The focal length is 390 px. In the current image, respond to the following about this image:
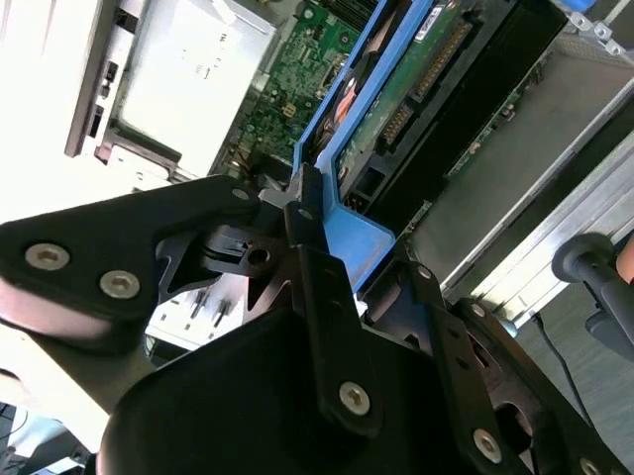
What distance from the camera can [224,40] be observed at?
10.50 inches

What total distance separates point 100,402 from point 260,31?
262 millimetres

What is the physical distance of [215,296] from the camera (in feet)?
1.883

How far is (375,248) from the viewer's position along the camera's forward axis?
12.9 cm

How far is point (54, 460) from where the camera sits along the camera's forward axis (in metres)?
1.808

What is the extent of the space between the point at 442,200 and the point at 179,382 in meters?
0.459

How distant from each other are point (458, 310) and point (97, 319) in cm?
9.6

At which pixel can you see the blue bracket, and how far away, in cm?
[347,223], 12.6 cm

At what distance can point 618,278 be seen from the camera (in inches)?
19.47

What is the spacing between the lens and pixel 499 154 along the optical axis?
0.403 m

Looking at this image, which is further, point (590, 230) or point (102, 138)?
point (590, 230)

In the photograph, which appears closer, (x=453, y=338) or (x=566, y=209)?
(x=453, y=338)

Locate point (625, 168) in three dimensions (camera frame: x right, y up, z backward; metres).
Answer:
(0.387, 0.083, -0.485)

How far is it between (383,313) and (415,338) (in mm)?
23

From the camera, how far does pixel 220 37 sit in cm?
26.6

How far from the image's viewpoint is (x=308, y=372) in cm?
6.7

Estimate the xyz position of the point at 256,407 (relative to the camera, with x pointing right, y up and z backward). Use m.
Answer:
(-0.010, -0.028, -0.062)

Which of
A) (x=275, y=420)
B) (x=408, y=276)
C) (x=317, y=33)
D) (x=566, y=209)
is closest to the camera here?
(x=275, y=420)
